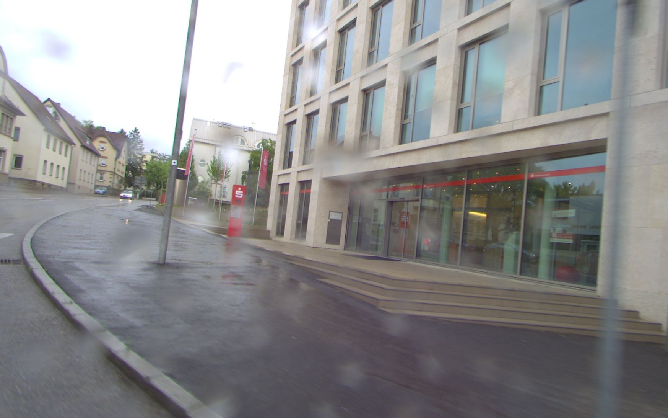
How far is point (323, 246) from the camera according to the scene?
1938 centimetres

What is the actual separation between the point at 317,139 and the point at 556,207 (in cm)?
3524

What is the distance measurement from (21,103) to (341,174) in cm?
4603

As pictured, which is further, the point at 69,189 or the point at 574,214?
the point at 69,189

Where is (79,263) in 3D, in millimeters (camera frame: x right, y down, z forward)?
(-4557, 935, 6773)

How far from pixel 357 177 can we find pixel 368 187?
111 inches

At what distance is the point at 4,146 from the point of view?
36.9 meters

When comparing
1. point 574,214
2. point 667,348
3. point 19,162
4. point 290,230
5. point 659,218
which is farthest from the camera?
point 19,162

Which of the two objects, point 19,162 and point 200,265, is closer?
point 200,265

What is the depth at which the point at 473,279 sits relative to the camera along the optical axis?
30.7 feet

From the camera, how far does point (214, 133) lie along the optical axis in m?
65.7

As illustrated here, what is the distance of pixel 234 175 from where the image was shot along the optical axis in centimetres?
6516

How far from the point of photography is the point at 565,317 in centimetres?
696

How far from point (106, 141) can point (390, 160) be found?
80783 mm

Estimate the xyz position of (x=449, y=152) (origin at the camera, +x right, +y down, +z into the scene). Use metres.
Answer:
(3.82, -1.81, 12.56)

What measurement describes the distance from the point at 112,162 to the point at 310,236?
245ft

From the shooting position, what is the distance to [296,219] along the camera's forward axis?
2176cm

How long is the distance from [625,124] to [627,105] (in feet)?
0.28

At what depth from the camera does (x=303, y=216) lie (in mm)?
21216

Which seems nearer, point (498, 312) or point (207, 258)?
point (498, 312)

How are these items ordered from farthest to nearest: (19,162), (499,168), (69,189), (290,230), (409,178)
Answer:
1. (69,189)
2. (19,162)
3. (290,230)
4. (409,178)
5. (499,168)

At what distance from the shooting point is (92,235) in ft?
34.3

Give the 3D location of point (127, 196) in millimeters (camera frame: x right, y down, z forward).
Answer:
(-35294, -1985, 64810)
